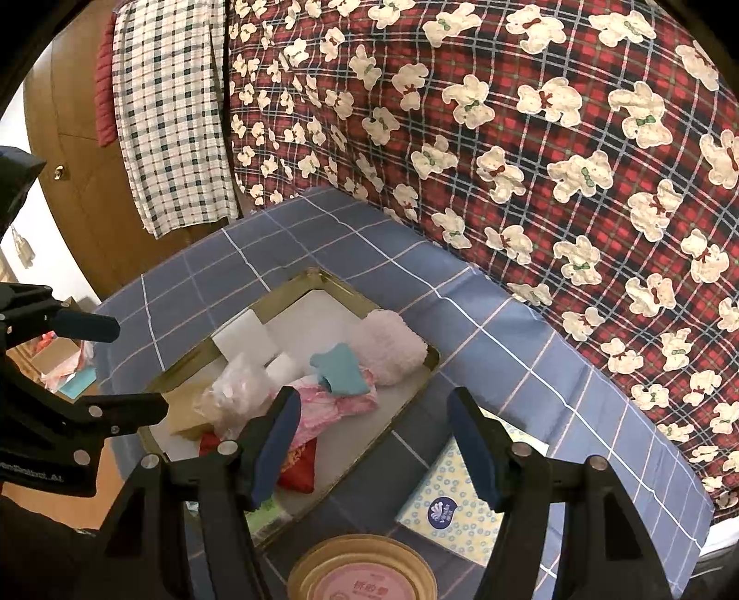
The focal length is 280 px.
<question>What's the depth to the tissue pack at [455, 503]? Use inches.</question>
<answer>7.3 in.</answer>
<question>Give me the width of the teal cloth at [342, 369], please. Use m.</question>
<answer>0.039 m.</answer>
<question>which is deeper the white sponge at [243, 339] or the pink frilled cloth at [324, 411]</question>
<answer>The white sponge.</answer>
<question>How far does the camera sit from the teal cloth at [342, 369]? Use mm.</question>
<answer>237 mm.</answer>
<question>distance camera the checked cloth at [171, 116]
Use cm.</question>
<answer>55.2 cm.</answer>
